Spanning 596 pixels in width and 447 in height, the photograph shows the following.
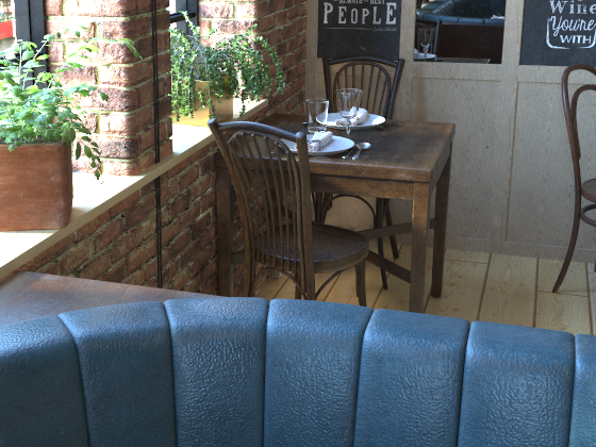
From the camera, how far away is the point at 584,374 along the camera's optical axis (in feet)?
5.14

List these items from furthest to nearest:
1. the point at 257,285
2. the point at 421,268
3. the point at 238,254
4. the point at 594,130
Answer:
the point at 594,130
the point at 257,285
the point at 238,254
the point at 421,268

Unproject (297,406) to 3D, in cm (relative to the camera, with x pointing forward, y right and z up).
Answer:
(166, 0, -32)

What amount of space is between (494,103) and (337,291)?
1.12 meters

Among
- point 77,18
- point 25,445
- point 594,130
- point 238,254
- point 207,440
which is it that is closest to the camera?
point 25,445

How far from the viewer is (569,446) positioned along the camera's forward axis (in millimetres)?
1573

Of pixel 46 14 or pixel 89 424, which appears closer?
pixel 89 424

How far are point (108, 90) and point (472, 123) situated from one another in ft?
7.31

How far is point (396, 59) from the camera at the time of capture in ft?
14.2

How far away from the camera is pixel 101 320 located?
166 centimetres

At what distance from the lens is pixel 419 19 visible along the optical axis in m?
4.26

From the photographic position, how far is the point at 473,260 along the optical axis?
14.4 feet

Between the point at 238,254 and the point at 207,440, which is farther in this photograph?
the point at 238,254

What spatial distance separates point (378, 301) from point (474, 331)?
224cm

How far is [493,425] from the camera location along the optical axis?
1592 millimetres

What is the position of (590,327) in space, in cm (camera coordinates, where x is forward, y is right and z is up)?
(372, 110, -39)

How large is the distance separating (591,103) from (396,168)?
1.47 m

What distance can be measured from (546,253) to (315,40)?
1435 mm

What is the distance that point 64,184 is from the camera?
2111 millimetres

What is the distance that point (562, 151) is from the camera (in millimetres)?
4284

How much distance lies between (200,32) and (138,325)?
2.24 meters

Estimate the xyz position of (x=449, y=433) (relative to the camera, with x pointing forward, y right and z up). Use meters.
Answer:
(1.61, 0.25, -0.35)
